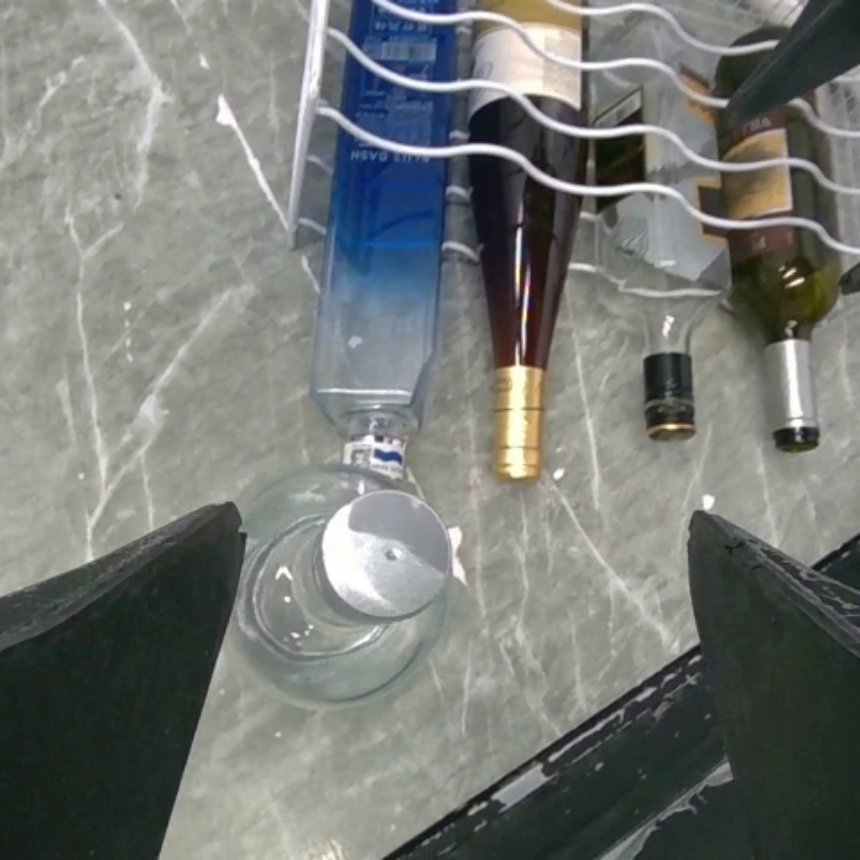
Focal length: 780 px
Input: To slide the round silver cap @ (387, 550) toward the gold cap @ (520, 380), which way should I push it, left or right, from the camera's view? Format: JSON
Output: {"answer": "right"}
Input: Imagine a barrier running down the right edge of the frame. Which would be nearer to it sideways, the bottle @ (525, 214) or the round silver cap @ (387, 550)? Format: JSON
Output: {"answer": "the bottle"}
Input: A horizontal line sweeps up the photo from the bottom edge. Which of the bottle @ (525, 214) or the round silver cap @ (387, 550) does it touch first? Format: JSON
Output: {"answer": "the round silver cap"}
Input: A laser rangefinder at the camera fires one pulse that strikes both the round silver cap @ (387, 550) and the gold cap @ (520, 380). Does the reflection off the round silver cap @ (387, 550) come back earlier? Format: JSON
Output: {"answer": "yes"}
Input: First claim: the round silver cap @ (387, 550) is not nearer the camera than the gold cap @ (520, 380). Second claim: the gold cap @ (520, 380) is not nearer the camera than the round silver cap @ (387, 550). Which is accurate, the first claim or the second claim? Format: JSON
Output: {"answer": "the second claim"}
